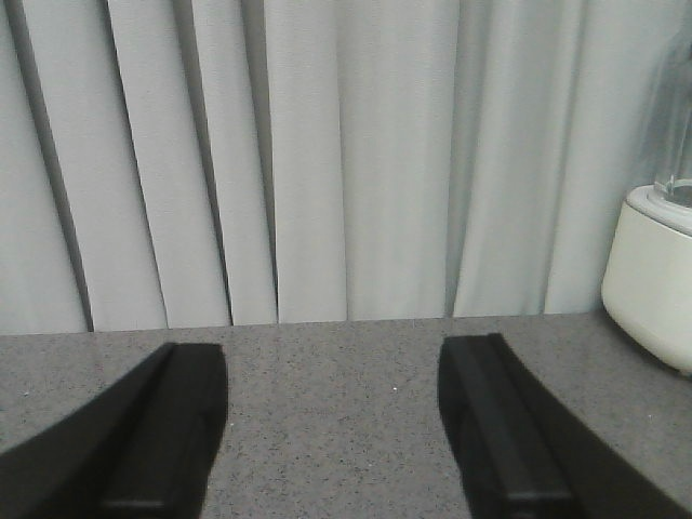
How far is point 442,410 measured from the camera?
4.09 inches

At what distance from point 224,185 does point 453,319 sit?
35.1cm

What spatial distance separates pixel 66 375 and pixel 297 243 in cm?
30.6

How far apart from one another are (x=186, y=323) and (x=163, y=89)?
30.0 centimetres

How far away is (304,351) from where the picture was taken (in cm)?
65.5

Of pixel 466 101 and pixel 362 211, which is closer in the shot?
pixel 466 101

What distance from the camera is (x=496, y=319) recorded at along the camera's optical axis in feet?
2.366

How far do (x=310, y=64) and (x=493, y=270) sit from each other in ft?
1.156

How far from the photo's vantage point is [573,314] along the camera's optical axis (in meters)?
0.730

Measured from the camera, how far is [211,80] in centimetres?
58.0

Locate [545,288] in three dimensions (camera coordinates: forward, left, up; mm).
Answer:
(731, -289, -69)

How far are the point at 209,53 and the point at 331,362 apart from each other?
374 millimetres

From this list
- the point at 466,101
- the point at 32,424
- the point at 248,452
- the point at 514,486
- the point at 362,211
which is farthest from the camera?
the point at 362,211

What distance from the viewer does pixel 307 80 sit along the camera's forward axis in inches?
23.41

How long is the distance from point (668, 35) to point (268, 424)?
23.74 inches

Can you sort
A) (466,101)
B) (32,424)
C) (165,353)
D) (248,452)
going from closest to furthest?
(165,353), (248,452), (32,424), (466,101)

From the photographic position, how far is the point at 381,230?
689 mm

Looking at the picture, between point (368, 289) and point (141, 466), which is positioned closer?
point (141, 466)

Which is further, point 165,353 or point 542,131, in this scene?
point 542,131

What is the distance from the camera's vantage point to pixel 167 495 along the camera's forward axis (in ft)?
0.223

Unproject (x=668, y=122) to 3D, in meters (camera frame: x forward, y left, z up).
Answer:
(0.585, -0.366, 0.125)

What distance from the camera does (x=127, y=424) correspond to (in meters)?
0.079

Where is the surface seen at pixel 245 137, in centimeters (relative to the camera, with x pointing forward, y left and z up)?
(61.3, 10.0, 11.5)
